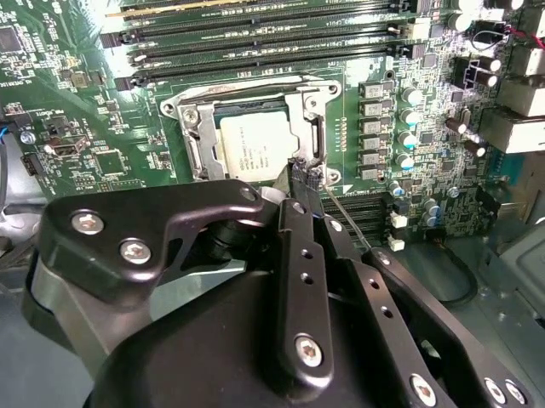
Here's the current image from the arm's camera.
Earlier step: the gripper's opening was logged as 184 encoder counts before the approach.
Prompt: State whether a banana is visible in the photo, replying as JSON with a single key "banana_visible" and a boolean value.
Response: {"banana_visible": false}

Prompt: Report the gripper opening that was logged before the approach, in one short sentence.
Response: The gripper opening was logged as 184 encoder counts.

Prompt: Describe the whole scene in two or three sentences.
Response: A black multi-fingered robotic gripper reaches toward a green computer motherboard. Its fingertips are near a metal-framed processor socket holding a silver chip, with long black memory slots on either side. Capacitors, connectors and a few cables can be seen around the right side of the board.

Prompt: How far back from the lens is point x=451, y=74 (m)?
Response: Around 0.188 m

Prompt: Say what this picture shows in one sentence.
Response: The picture shows a black robotic gripper working over a green computer motherboard near its processor socket.

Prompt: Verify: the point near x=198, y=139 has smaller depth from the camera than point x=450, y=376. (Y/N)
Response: N

